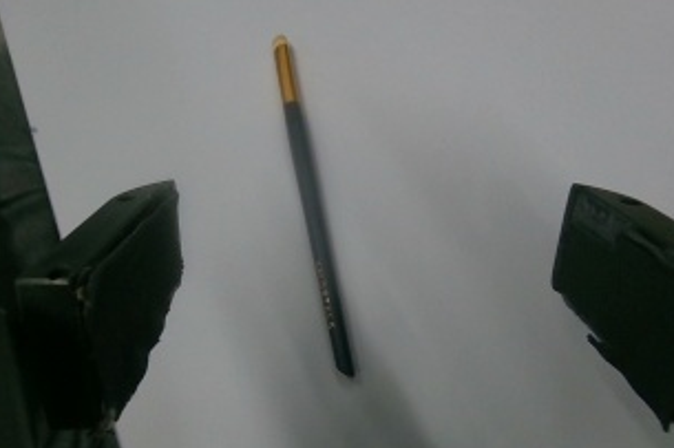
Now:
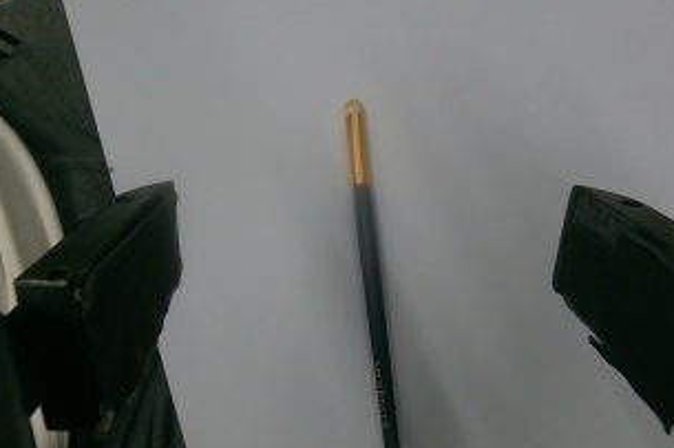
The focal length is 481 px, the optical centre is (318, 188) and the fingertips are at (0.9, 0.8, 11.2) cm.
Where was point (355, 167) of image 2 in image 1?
[285, 90]
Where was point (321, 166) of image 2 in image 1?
[251, 98]
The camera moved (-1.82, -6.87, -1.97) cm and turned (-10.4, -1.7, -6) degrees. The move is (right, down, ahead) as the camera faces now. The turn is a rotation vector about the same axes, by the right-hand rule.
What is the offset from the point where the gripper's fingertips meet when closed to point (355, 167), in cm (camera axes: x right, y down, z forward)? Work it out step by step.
Match in image 1: (285, 90)
Lens distortion: small
Without the rotation = (285, 90) rotated by (10.4, 1.7, 6) degrees = (314, -8)
Parallax in y = -8 - 167 = -175 px
Pixels from centre = -8 - 188 = -196 px
Depth = (focal length * move down - pixels from centre * move ahead) / parallax = (481 * (-6.87) - (-196) * (-1.97)) / (-175) = (-3304.47 - 386.12) / (-175) = -3690.59 / (-175) = 21.1 cm
Right of the camera = (x - centre x) * depth / focal length = (355 - 318) * 21.1 / 481 = 1.6 cm
Down from the camera = (y - centre y) * depth / focal length = (167 - 188) * 21.1 / 481 = -0.9 cm
From the fingertips = (right, down, depth) - fingertips = (1.6, -0.9, 21.1) - (0.9, 0.8, 11.2) = (0.7, -1.7, 9.9) cm
Between the fingers? no
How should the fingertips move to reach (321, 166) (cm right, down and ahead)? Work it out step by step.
Match in image 1: (251, 98)
Lens distortion: small
Without the rotation = (251, 98) rotated by (10.4, 1.7, 6) degrees = (277, -2)
Parallax in y = -2 - 166 = -168 px
Pixels from centre = -2 - 188 = -190 px
Depth = (focal length * move down - pixels from centre * move ahead) / parallax = (481 * (-6.87) - (-190) * (-1.97)) / (-168) = (-3304.47 - 374.3) / (-168) = -3678.77 / (-168) = 21.9 cm
Right of the camera = (x - centre x) * depth / focal length = (321 - 318) * 21.9 / 481 = 0.1 cm
Down from the camera = (y - centre y) * depth / focal length = (166 - 188) * 21.9 / 481 = -1.0 cm
From the fingertips = (right, down, depth) - fingertips = (0.1, -1.0, 21.9) - (0.9, 0.8, 11.2) = (-0.8, -1.8, 10.7) cm
Between the fingers? no
